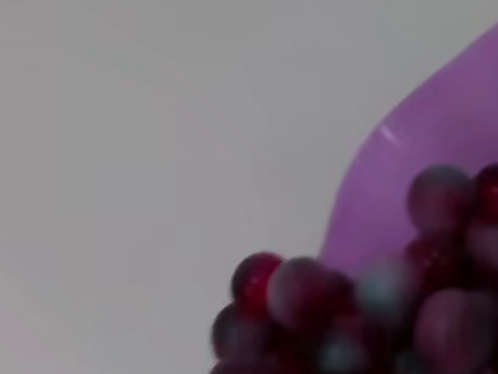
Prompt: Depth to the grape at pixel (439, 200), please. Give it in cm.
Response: 29 centimeters

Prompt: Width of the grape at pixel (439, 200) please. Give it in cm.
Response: 2 centimeters

